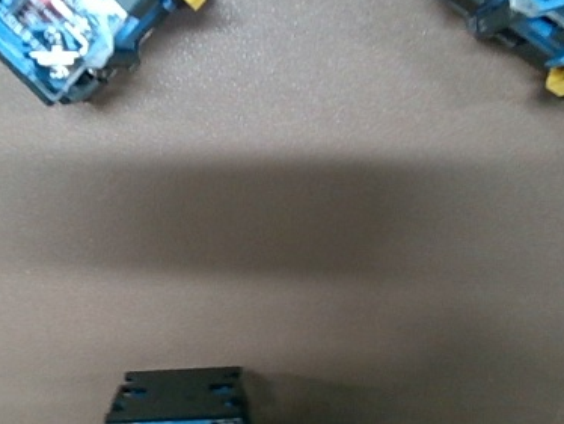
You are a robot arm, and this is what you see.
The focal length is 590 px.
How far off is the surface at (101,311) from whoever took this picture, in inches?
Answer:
~6.1in
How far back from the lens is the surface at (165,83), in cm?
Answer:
~14.6cm
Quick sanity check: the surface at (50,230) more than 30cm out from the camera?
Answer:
no
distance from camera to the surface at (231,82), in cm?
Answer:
~14.8cm
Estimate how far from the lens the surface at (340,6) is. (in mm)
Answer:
~148mm
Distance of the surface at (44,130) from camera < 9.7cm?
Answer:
no
